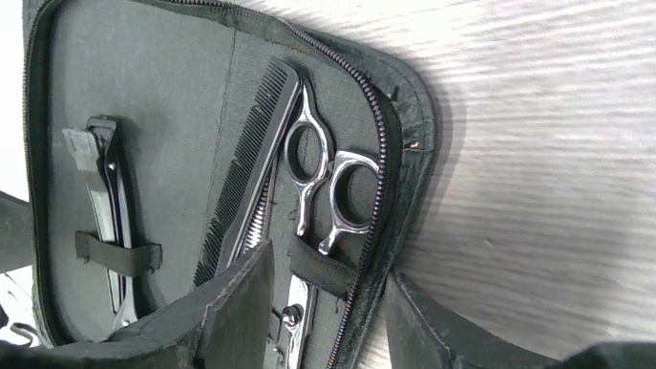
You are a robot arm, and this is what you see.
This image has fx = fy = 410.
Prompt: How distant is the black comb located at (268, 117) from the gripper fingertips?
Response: 6.8 centimetres

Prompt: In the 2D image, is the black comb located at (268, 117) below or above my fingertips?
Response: above

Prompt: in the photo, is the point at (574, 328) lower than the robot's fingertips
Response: yes

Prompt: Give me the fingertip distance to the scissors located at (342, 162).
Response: 4.2 centimetres

